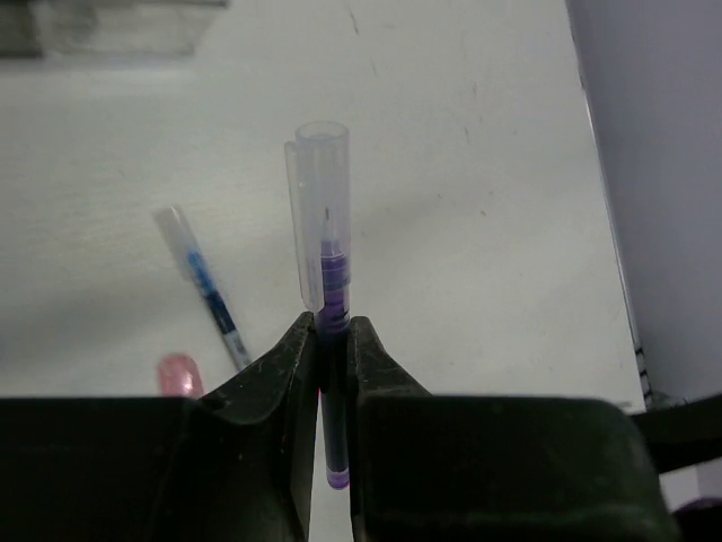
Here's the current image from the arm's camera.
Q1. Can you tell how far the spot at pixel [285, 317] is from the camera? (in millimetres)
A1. 301 mm.

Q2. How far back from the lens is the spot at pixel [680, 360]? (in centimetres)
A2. 53.4 cm.

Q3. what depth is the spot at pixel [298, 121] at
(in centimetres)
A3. 30.7 cm.

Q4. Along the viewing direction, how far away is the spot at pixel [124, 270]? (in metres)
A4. 0.251 m.

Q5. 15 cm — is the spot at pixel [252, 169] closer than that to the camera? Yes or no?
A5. No.

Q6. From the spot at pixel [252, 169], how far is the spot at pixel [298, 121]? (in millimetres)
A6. 50 mm.

